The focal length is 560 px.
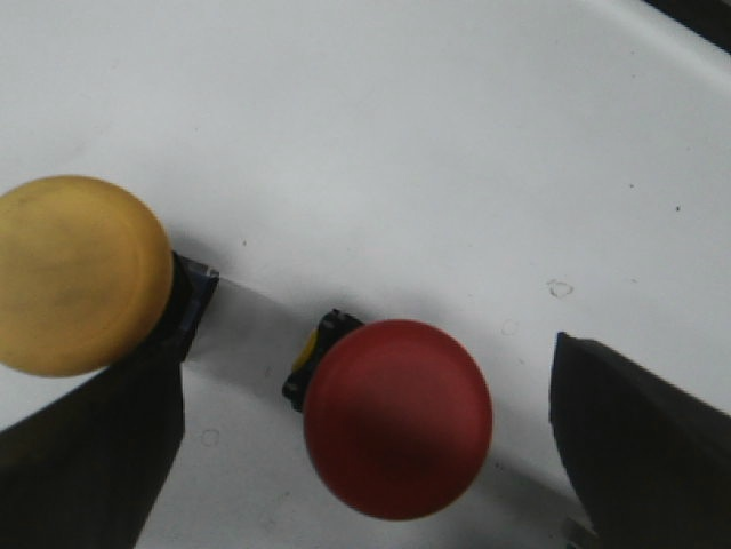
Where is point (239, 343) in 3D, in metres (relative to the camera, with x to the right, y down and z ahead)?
(-0.041, 0.031, 0.183)

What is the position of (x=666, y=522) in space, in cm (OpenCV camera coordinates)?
(3.9, 3.6, 7.4)

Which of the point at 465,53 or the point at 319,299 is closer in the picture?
the point at 319,299

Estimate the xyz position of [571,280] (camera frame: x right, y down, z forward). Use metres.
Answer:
(0.074, 0.011, 0.202)

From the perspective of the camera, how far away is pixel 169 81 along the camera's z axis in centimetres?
19.0

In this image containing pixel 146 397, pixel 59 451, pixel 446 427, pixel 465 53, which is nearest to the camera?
pixel 59 451

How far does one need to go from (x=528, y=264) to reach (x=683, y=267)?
0.199 feet

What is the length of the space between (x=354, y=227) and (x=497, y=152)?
0.196 ft

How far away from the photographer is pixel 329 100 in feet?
0.649

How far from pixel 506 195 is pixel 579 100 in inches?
1.90

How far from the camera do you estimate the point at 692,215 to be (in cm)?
21.4

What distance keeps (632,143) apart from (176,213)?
168mm

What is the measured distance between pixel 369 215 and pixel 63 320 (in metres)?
0.109

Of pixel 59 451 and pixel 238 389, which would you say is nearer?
pixel 59 451

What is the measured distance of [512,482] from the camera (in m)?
0.190

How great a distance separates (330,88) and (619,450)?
15.2 centimetres

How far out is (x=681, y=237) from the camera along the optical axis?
0.212 m

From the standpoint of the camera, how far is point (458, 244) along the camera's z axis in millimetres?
198

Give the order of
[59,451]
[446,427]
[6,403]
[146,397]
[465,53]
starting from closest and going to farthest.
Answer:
[59,451], [146,397], [446,427], [6,403], [465,53]

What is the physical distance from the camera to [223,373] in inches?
7.12

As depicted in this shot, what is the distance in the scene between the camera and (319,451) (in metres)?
0.110

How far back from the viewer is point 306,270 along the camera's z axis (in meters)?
0.189

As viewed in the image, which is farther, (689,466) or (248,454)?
(248,454)
